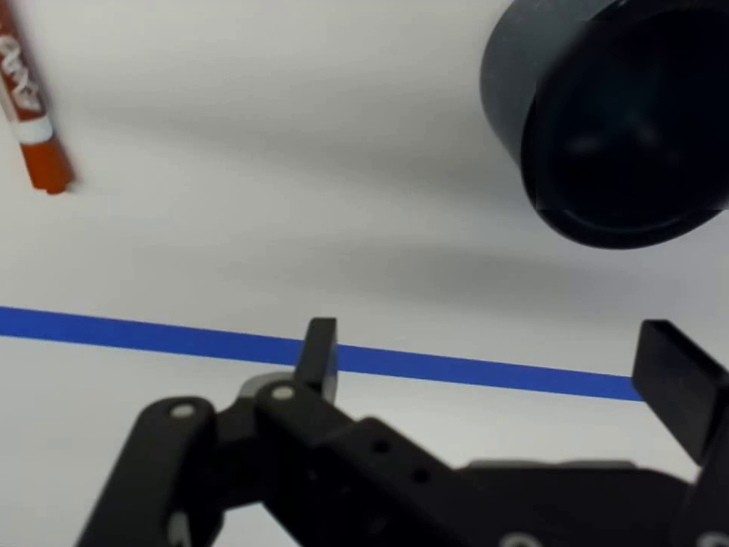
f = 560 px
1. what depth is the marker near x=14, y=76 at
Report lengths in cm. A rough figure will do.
Roughly 26 cm from the viewpoint.
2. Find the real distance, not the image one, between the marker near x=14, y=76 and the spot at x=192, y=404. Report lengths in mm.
roughly 229 mm
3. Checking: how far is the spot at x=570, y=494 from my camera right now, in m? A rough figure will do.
Roughly 0.09 m.
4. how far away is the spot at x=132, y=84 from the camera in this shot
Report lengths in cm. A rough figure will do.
Close to 27 cm.
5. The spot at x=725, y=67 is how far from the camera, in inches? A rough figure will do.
8 in or so.
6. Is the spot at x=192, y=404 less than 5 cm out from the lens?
No
